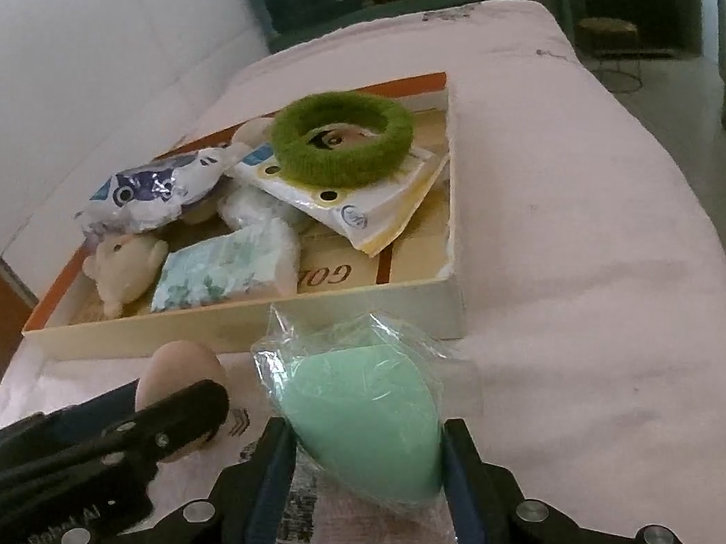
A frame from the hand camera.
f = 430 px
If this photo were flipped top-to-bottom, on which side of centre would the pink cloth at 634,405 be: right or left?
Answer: right
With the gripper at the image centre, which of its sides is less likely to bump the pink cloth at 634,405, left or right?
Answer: left
